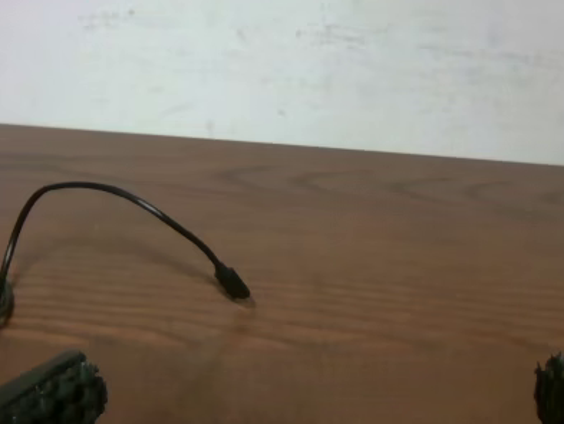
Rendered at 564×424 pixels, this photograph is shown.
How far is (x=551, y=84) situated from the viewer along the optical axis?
584mm

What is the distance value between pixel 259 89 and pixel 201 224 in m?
0.217

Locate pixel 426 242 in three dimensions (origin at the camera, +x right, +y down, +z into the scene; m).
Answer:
(0.142, 0.029, 0.445)

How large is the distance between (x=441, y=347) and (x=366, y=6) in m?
0.393

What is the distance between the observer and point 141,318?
0.336 m

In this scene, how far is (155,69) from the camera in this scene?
0.565m

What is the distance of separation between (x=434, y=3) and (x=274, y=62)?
0.654 feet

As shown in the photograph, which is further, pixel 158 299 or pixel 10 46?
pixel 10 46

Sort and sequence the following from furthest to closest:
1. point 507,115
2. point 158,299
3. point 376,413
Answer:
point 507,115 → point 158,299 → point 376,413

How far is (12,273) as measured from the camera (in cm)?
36.6

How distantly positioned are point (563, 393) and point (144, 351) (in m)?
0.276

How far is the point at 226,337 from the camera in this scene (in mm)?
326

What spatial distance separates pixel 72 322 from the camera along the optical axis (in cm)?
32.8

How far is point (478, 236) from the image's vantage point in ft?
1.507

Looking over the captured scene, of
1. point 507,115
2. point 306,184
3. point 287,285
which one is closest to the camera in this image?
point 287,285

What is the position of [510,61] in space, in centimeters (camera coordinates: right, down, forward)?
(28.9, -19.1, 56.7)

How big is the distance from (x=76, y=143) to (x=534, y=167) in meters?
0.596

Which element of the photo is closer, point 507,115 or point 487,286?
point 487,286

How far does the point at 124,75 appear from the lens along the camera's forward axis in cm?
56.7

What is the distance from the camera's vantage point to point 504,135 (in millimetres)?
618

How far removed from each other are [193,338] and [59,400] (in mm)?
249

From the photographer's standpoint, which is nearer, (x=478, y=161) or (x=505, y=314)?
(x=505, y=314)

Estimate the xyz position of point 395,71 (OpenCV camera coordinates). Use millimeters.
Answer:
(142, -175, 571)
